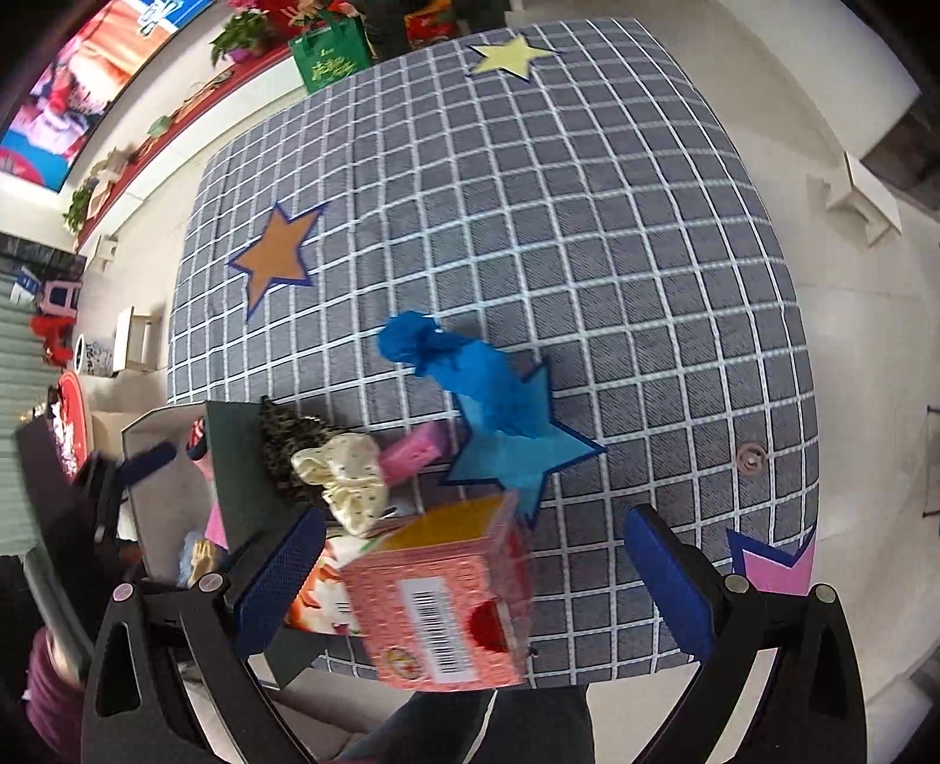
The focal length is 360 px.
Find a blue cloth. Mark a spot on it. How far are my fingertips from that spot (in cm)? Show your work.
Where the fingertips would meet: at (476, 501), depth ≈ 12.9 cm
Blue cloth: at (468, 367), depth ≈ 24.4 cm
Forward = object depth - fingertip depth = 24.4 - 12.9 = 11.5 cm
Right of the fingertips ≈ -0.5 cm
Down from the fingertips ≈ -5.9 cm
Distance = √(forward² + right² + down²) = √(11.5² + (-0.5)² + (-5.9)²) = 12.9 cm
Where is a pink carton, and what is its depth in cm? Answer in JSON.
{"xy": [439, 592], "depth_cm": 14.2}
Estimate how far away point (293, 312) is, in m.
0.337
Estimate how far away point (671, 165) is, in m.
0.255
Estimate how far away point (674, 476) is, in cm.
25.6
